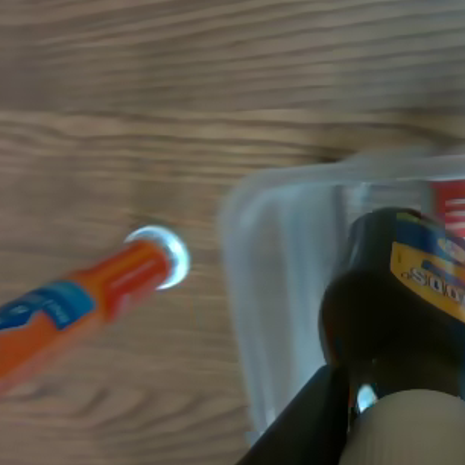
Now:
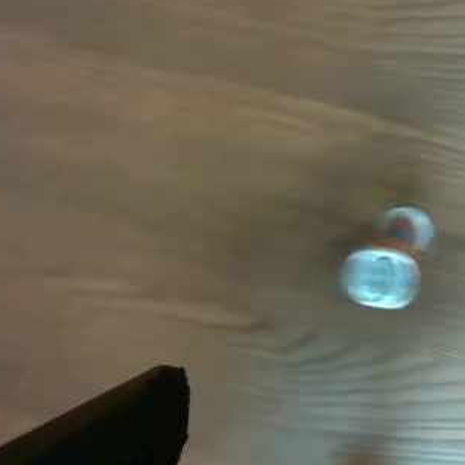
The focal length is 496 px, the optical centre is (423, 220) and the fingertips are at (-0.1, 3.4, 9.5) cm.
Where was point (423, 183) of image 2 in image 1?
[163, 189]
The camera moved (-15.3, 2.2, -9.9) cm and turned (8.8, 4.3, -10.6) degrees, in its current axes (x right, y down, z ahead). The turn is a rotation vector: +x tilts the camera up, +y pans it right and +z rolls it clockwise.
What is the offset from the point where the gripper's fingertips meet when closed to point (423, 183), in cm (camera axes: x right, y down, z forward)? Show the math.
In image 1: (163, 189)
Lens distortion: small
Without the rotation = (163, 189) rotated by (-8.8, -4.3, 10.6) degrees = (119, 212)
Shift in x = 119 - 423 = -304 px
Pixels from centre = 119 - 423 = -304 px
Depth = (focal length × move right - pixels from centre × move ahead) / shift = (496 × (-15.3) - (-304) × (-9.9)) / (-304) = (-7588.8 - 3009.6) / (-304) = -10598.4 / (-304) = 34.9 cm
Right of the camera = (x - centre x) × depth / focal length = (423 - 423) × 34.9 / 496 = 0.0 cm
Down from the camera = (y - centre y) × depth / focal length = (183 - 220) × 34.9 / 496 = -2.6 cm
Offset = (right, down, depth) - fingertips = (0.0, -2.6, 34.9) - (-0.1, 3.4, 9.5) = (0.1, -6.0, 25.4) cm
Between the fingers? no
